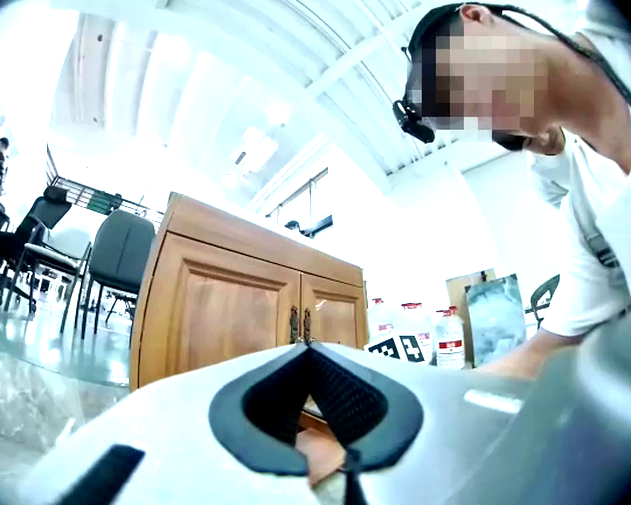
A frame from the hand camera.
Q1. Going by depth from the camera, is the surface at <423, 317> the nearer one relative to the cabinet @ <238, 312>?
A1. no

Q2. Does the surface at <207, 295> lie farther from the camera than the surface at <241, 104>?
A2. no

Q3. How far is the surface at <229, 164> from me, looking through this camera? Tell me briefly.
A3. The surface at <229, 164> appears at a camera distance of 5.82 m.

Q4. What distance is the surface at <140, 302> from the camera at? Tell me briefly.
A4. In camera coordinates, the surface at <140, 302> has a depth of 0.17 m.

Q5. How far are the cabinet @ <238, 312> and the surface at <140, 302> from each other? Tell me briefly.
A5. The distance from the cabinet @ <238, 312> to the surface at <140, 302> is 0.15 m.

